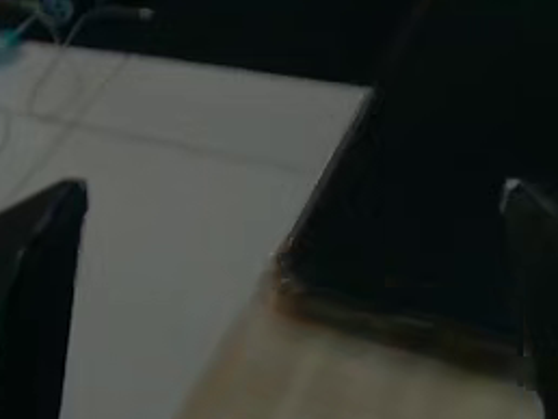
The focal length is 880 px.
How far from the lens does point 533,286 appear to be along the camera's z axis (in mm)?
105

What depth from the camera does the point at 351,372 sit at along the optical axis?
182mm

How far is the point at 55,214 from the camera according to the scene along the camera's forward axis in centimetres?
9.7

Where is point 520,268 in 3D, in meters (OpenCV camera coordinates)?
(0.029, 0.007, 0.110)

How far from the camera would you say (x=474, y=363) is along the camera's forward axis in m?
0.179

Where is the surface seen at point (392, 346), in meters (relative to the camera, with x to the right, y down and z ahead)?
(0.023, 0.028, 0.185)

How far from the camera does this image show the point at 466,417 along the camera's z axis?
0.171 m

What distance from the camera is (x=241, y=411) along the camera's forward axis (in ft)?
0.592

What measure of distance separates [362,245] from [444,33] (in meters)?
0.081

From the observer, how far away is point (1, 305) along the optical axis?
80 millimetres

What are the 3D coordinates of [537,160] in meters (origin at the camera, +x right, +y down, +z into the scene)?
(0.061, -0.012, 0.212)

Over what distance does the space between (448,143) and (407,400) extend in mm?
72

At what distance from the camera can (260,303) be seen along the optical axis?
19.8 centimetres

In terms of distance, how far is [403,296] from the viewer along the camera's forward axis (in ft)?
0.628
